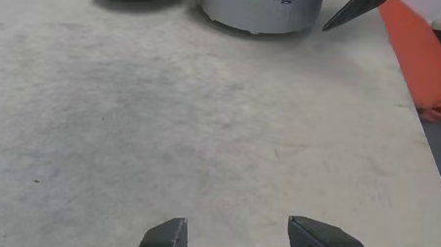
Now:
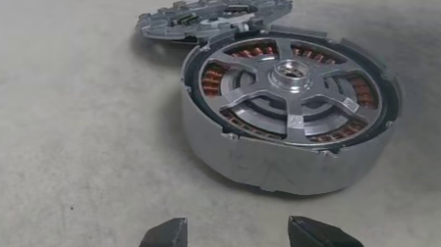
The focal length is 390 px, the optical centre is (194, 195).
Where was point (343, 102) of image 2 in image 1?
moved
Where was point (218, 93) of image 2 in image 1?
moved
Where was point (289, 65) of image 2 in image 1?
moved
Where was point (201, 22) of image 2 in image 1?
moved
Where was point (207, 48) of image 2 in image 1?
moved
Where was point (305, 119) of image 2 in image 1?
moved
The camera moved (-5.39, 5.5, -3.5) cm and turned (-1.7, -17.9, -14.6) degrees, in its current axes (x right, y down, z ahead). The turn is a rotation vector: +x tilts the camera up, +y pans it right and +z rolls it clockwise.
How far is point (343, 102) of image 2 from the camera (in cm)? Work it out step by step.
Match in image 1: it moved, so can't triangulate
Depth by eye ≈ 15.2 cm
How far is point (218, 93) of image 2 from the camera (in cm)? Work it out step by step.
Match in image 1: it moved, so can't triangulate
Depth by eye ≈ 16.2 cm
